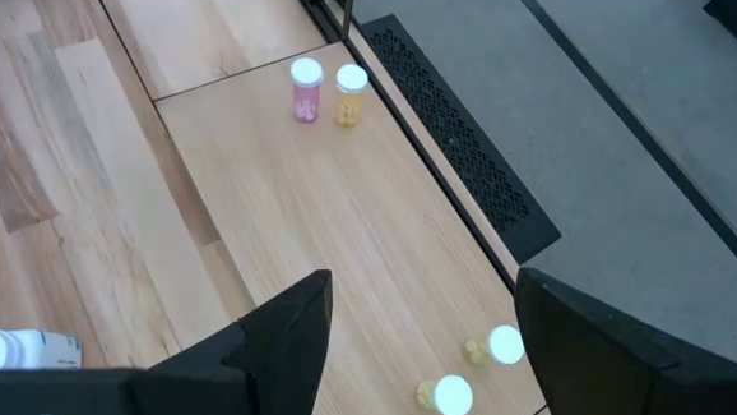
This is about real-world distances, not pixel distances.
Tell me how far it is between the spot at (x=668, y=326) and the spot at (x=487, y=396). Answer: 1393 mm.
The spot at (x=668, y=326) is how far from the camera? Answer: 1341 mm.
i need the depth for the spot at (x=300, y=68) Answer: 355 mm.
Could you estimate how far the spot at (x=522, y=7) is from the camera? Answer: 1872 mm.
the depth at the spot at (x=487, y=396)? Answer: 330 mm.
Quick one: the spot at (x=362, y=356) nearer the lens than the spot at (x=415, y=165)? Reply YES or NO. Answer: YES.
